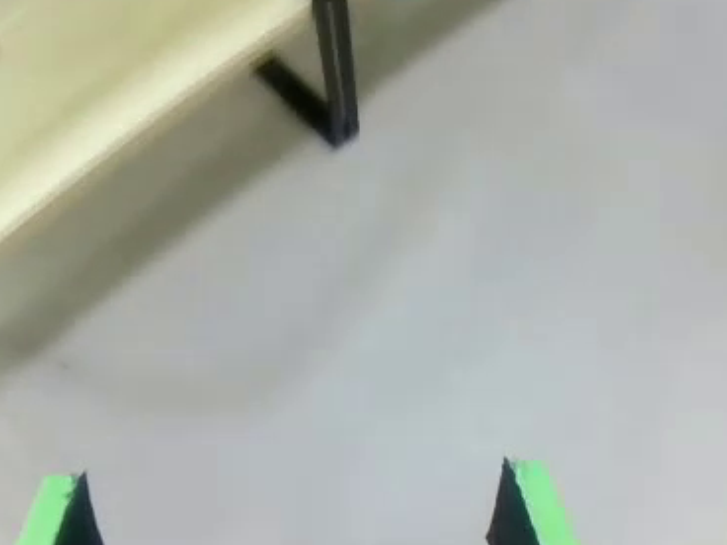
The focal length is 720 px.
What's the length of the vector from the point seen at (42, 32) to pixel (344, 222)? (in mm)
246mm
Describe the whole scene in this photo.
A blurry, tilted view shows a mostly empty pale grey surface, probably a floor. At the upper left is the edge of a light wooden or cream-coloured board with a black leg or bracket beneath it. Two green and black gripper fingertips poke in at the bottom edge.
Camera distance of the point seen at (42, 32)? (in mm)
393mm
I'd like the distance from the camera to pixel (249, 342). (in mm)
490mm
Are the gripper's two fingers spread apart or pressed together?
Spread apart
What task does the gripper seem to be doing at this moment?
No clear task; it's holding nothing visible, perhaps just moving
